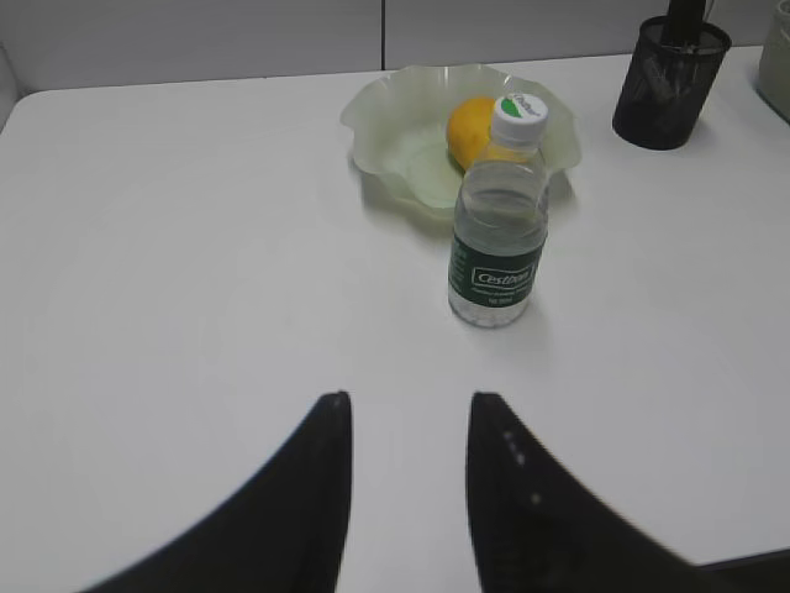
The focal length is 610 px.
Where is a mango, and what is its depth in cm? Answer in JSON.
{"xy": [469, 127], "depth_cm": 54.0}
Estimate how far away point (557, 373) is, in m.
0.422
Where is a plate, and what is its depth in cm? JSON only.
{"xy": [395, 137], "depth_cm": 59.3}
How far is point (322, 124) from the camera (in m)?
0.626
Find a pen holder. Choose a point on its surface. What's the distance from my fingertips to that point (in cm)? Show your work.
Where the fingertips would meet: at (406, 434), depth ≈ 12.0 cm
Pen holder: at (667, 80), depth ≈ 56.2 cm
Ahead = object depth − fingertip depth = 56.2 − 12.0 = 44.2 cm
Right of the fingertips ≈ 24.7 cm
Down from the fingertips ≈ -20.9 cm
Total distance = √(ahead² + right² + down²) = √(44.2² + 24.7² + (-20.9)²) = 54.8 cm
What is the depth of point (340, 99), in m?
0.658
